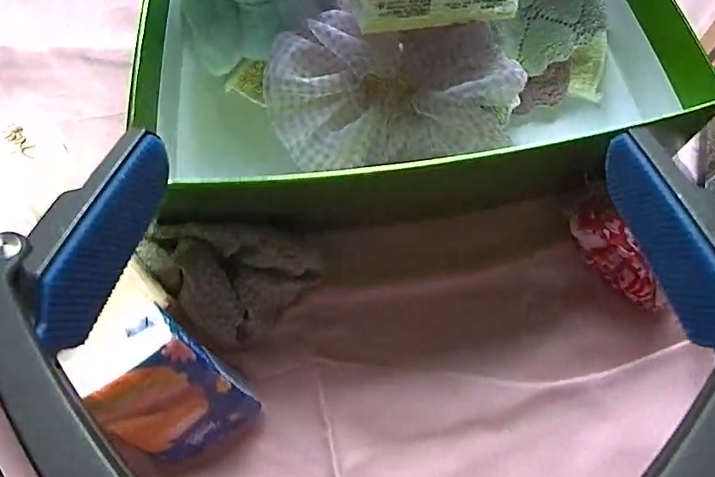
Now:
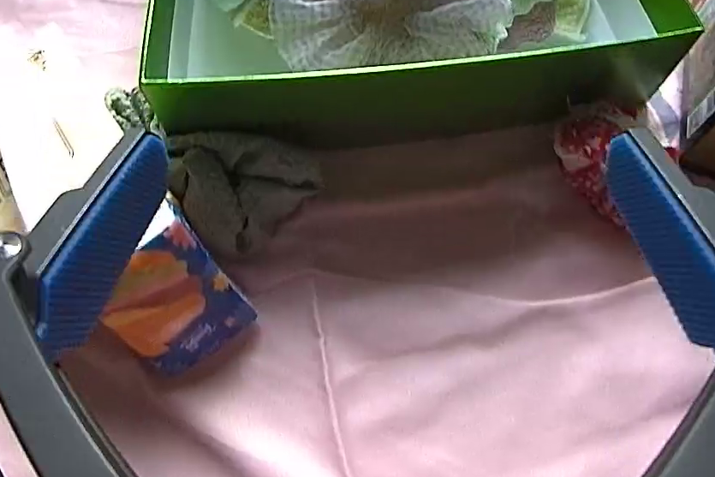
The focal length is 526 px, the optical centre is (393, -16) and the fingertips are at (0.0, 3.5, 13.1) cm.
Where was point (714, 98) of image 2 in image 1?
out of view
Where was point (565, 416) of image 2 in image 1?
out of view
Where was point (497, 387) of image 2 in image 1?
[508, 467]
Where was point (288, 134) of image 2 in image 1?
[288, 222]
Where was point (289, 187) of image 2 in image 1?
[290, 279]
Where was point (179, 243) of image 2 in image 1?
[177, 358]
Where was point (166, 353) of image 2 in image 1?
[171, 448]
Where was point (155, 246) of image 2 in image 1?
[153, 362]
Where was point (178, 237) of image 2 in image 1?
[176, 353]
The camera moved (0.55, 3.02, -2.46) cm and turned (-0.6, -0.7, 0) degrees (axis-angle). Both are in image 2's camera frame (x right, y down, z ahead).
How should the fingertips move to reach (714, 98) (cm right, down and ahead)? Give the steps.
Match in image 1: out of view, so can't triangulate
Estimated depth ≈ 23.3 cm
Right of the camera ≈ 16.8 cm
Down from the camera ≈ 6.0 cm
From the fingertips = (right, down, depth) - fingertips = (16.8, 6.0, 23.3) - (0.0, 3.5, 13.1) = (16.8, 2.5, 10.2) cm
Between the fingers? no
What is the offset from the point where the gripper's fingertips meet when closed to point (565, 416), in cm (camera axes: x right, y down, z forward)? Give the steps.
Match in image 1: out of view, so can't triangulate
Estimated depth ≈ 16.1 cm
Right of the camera ≈ 7.5 cm
Down from the camera ≈ 18.8 cm
From the fingertips = (right, down, depth) - fingertips = (7.5, 18.8, 16.1) - (0.0, 3.5, 13.1) = (7.5, 15.3, 3.0) cm
Between the fingers? no
